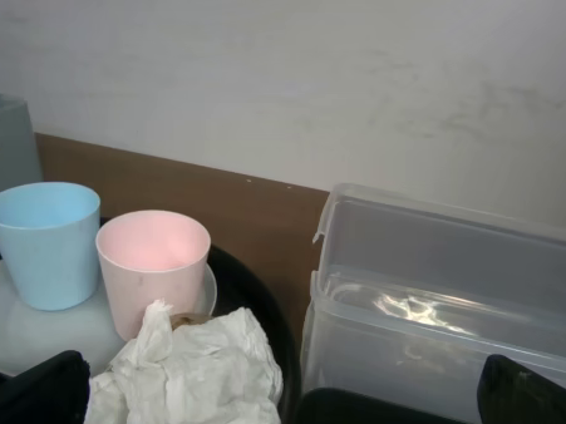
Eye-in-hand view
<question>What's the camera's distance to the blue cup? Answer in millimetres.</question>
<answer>339</answer>
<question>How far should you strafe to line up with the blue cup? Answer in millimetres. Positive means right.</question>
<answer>-203</answer>
